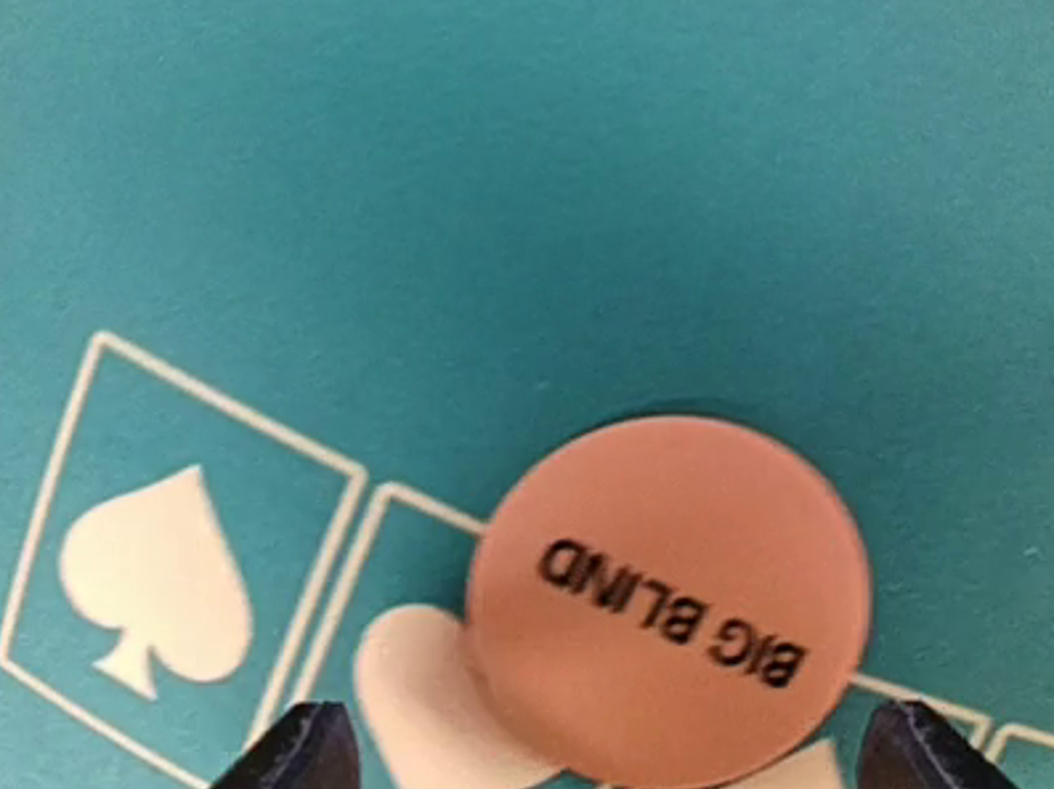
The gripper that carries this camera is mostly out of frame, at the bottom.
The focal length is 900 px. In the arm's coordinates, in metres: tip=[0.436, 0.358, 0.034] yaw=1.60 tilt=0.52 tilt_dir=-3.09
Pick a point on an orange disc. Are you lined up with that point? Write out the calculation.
Orange disc: pixel (673, 575)
Spot straight below the gripper: (610, 727)
Offset right in the image ≈ 0.009 m
Offset up in the image ≈ 0.020 m
Image right, in the arm's axes = (cos(yaw), sin(yaw)) = (cos(1.60), sin(1.60)) = (-0.029, 1.000)
Image up, in the arm's axes = (-sin(yaw), cos(yaw)) = (-1.000, -0.029)
Move = offset right * image right + offset up * image up = 0.009 * (-0.029, 1.000) + 0.020 * (-1.000, -0.029) = (-0.020, 0.008) m
Target = tip + move = (0.436, 0.358) + (-0.020, 0.008) = (0.416, 0.366) m
Distance to move = sqrt((-0.020)^2 + 0.008^2) = 0.022 m
Lined up (within 0.02 m)? 0.022 >= 0.02, so no
